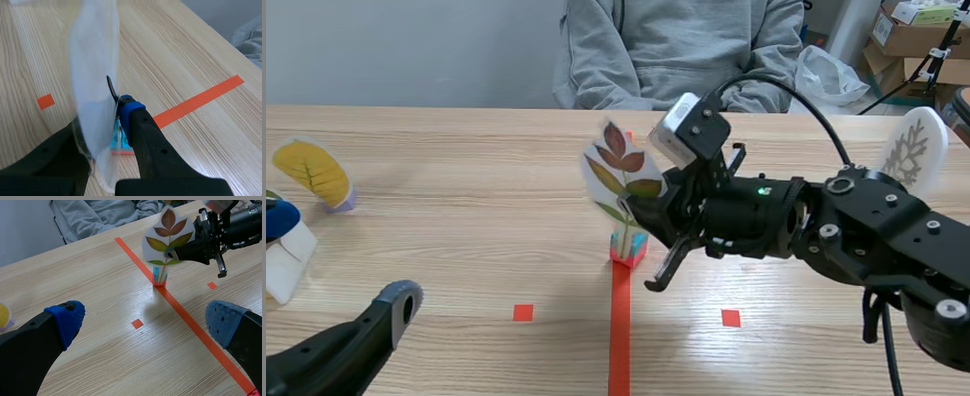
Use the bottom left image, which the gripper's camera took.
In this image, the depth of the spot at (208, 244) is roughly 0.261 m.
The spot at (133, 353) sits 0.317 m from the camera.
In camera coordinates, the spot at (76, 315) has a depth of 0.099 m.
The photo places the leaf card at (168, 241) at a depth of 0.283 m.
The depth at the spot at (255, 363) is 0.080 m.
